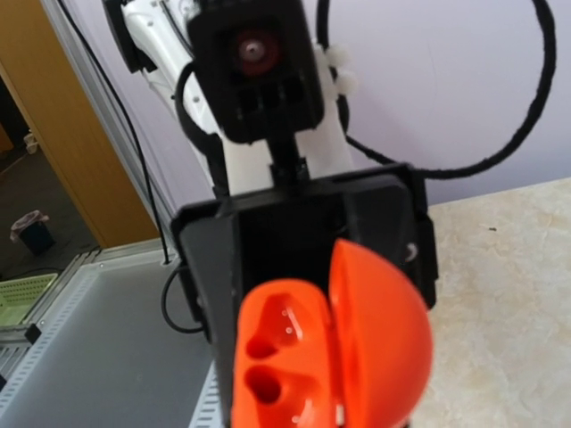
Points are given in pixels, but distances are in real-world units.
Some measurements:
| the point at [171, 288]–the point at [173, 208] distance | 0.159 m |
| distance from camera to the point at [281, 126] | 0.151 m |
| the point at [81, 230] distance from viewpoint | 2.923 m |
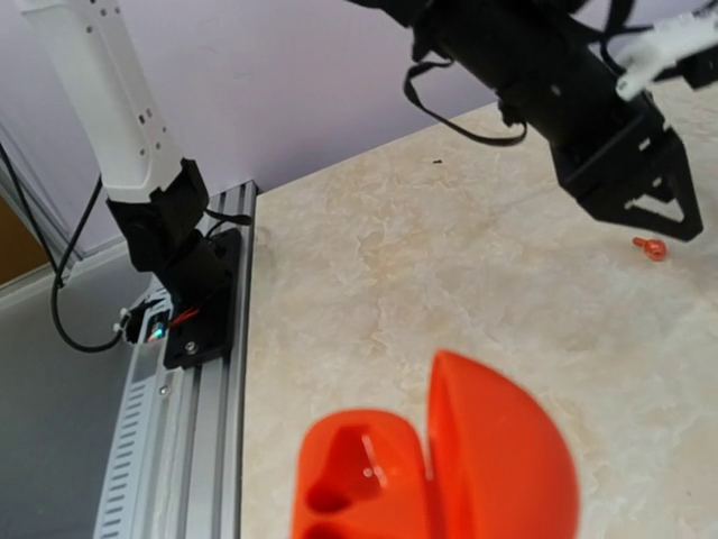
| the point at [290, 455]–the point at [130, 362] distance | 0.240 m |
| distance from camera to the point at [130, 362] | 0.556 m |
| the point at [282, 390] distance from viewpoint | 0.454 m |
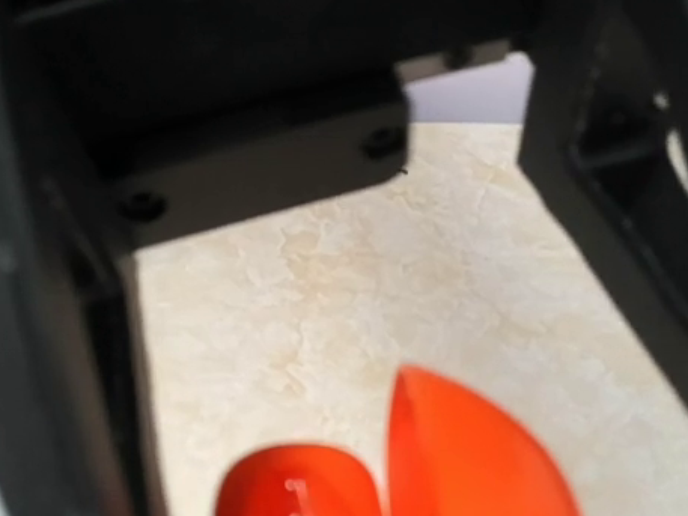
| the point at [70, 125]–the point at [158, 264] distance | 0.431 m |
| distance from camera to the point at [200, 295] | 0.501 m |
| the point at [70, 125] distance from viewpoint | 0.102 m |
